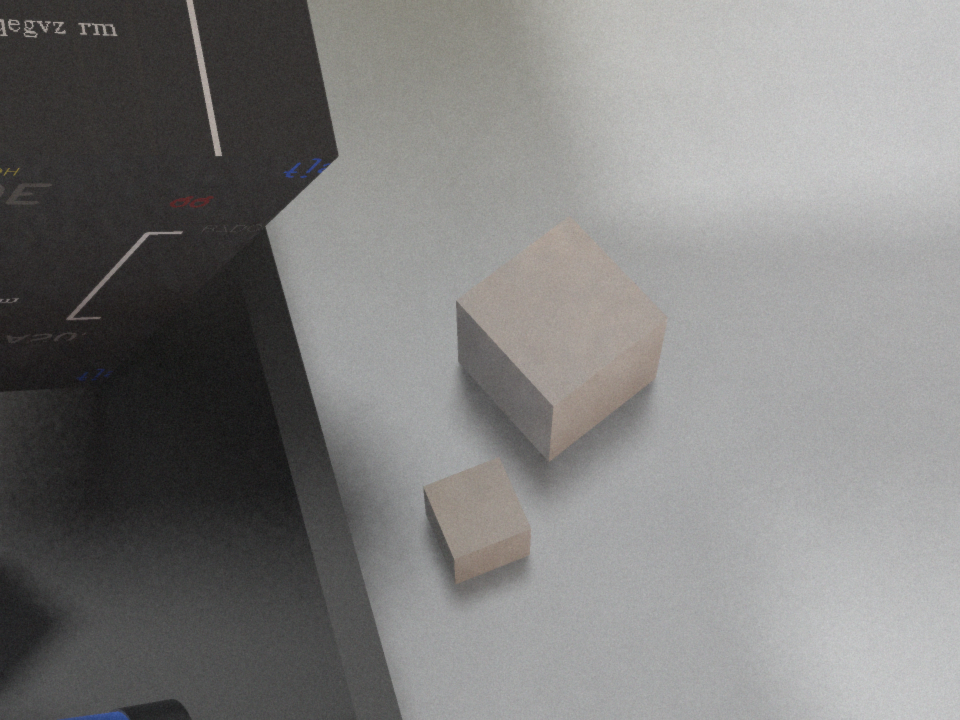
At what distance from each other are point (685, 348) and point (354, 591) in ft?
0.55

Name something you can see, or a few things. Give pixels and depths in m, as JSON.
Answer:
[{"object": "block", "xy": [477, 520], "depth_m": 0.571}]

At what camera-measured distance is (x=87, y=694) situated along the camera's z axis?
572 millimetres

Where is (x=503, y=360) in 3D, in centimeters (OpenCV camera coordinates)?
(0.7, 0.0, 57.7)

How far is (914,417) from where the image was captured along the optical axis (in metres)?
0.61

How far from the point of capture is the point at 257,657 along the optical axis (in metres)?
0.58

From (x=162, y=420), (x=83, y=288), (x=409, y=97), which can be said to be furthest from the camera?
(x=409, y=97)

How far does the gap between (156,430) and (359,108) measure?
14.1cm

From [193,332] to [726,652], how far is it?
0.21 meters

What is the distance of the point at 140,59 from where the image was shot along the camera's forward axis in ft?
1.45

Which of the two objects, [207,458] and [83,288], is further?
[207,458]

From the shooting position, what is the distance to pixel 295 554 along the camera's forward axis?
591 millimetres

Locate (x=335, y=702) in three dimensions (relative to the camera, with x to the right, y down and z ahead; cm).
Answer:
(-4.5, 10.6, 57.1)

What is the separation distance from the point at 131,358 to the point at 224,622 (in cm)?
9.9

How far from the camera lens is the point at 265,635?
1.902 feet

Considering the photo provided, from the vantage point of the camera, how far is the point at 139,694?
57.2cm

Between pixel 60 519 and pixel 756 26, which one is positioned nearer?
pixel 60 519

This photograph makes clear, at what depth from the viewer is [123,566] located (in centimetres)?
58.9
